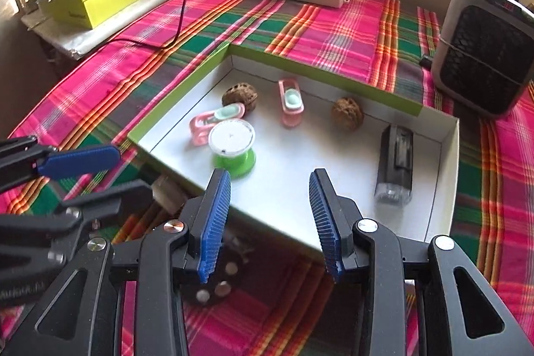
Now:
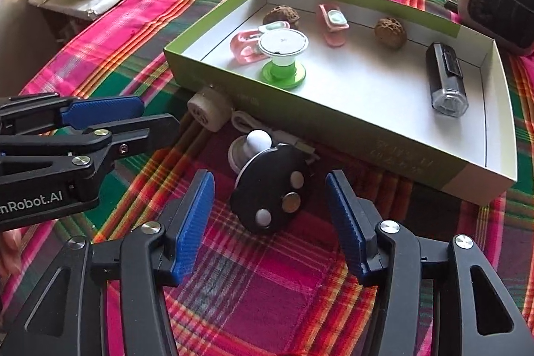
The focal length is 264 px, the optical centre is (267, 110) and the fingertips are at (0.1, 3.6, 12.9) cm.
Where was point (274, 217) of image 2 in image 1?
[212, 295]
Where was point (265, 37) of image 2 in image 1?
[216, 130]
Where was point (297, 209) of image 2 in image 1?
[229, 292]
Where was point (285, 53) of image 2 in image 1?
[230, 152]
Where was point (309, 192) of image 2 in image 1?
[245, 275]
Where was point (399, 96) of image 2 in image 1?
[344, 185]
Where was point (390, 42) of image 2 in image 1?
[344, 126]
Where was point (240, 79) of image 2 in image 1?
[187, 181]
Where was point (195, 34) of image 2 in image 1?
[156, 116]
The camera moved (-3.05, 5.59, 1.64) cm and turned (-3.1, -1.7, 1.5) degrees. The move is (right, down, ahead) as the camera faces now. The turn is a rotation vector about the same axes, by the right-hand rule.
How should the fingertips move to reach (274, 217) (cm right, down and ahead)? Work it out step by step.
Same point in image 1: (212, 295)
Lens distortion: too large to triangulate
Depth by eye ≈ 11.8 cm
Right of the camera ≈ 0.4 cm
Down from the camera ≈ 5.1 cm
From the fingertips = (right, down, depth) - fingertips = (0.4, 5.1, 11.8) - (0.1, 3.6, 12.9) = (0.3, 1.5, -1.1) cm
Between the fingers? maybe
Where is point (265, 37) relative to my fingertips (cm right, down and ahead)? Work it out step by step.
Same point in image 1: (216, 130)
Lens distortion: small
Without the rotation = (216, 130) rotated by (3.1, 1.7, -1.5) degrees = (225, 117)
Parallax in y = 117 - 37 = 80 px
Pixels from centre = 117 - 110 = 7 px
Depth = (focal length × move down - pixels from centre × move ahead) / parallax = (264 × 5.59 - 7 × 1.64) / 80 = (1475.76 - 11.48) / 80 = 1464.28 / 80 = 18.3 cm
Right of the camera = (x - centre x) × depth / focal length = (265 - 267) × 18.3 / 264 = -0.1 cm
Down from the camera = (y - centre y) × depth / focal length = (37 - 110) × 18.3 / 264 = -5.1 cm
From the fingertips = (right, down, depth) - fingertips = (-0.1, -5.1, 18.3) - (0.1, 3.6, 12.9) = (-0.2, -8.7, 5.4) cm
Between the fingers? no
